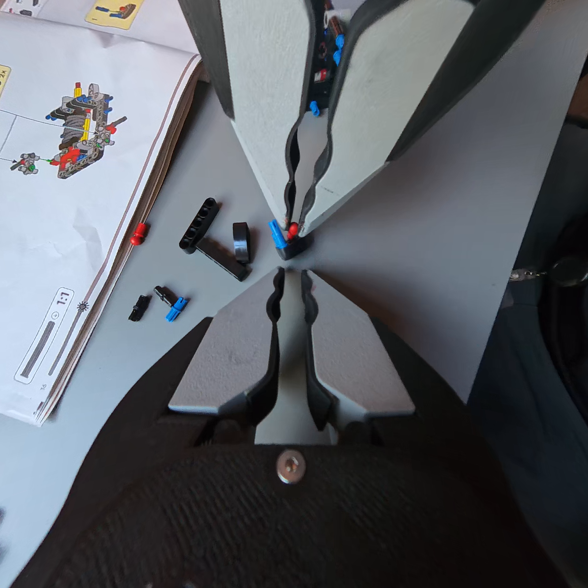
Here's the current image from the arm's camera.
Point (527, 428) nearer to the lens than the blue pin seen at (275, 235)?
No
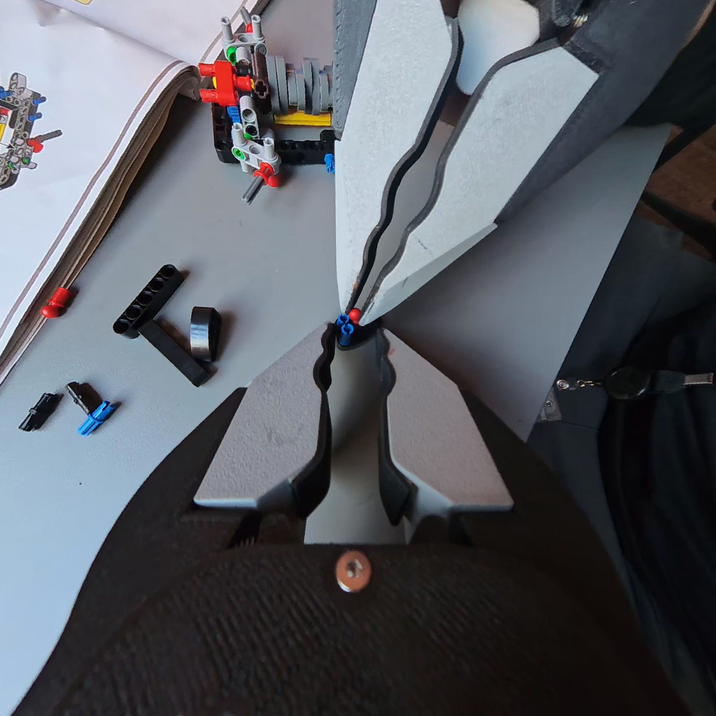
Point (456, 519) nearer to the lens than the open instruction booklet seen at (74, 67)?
Yes
